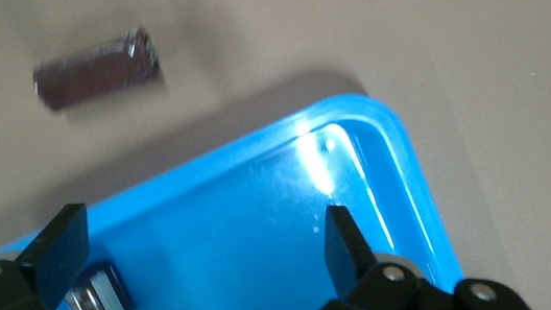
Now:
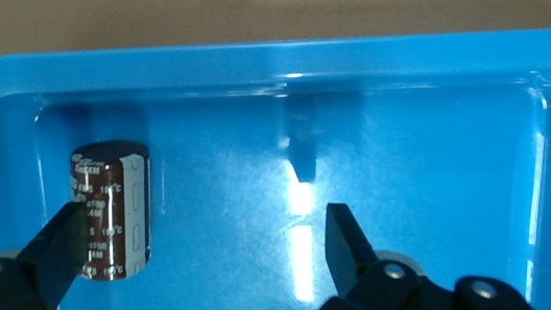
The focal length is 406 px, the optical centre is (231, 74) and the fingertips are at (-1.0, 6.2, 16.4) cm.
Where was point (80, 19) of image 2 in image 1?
[37, 199]
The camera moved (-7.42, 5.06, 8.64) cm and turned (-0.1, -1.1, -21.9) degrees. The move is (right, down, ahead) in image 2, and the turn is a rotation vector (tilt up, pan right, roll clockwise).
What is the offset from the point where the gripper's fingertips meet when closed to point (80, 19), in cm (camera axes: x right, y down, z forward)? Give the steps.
Match in image 1: (37, 199)
Lens distortion: small
With the camera's turn undone = (37, 199) rotated by (0.1, 1.1, 21.9) degrees = (14, 118)
Parallax in y = 118 - 19 = 99 px
Pixels from centre = 118 - 74 = 44 px
Depth = (focal length * move down - pixels from centre * move ahead) / parallax = (406 * 5.06 - 44 * 8.64) / 99 = (2054.36 - 380.16) / 99 = 1674.2 / 99 = 16.9 cm
Right of the camera = (x - centre x) * depth / focal length = (80 - 231) * 16.9 / 406 = -6.3 cm
Down from the camera = (y - centre y) * depth / focal length = (19 - 74) * 16.9 / 406 = -2.3 cm
Offset = (right, down, depth) - fingertips = (-6.3, -2.3, 16.9) - (-1.0, 6.2, 16.4) = (-5.3, -8.5, 0.5) cm
Would closing now pinch that exact spot? no
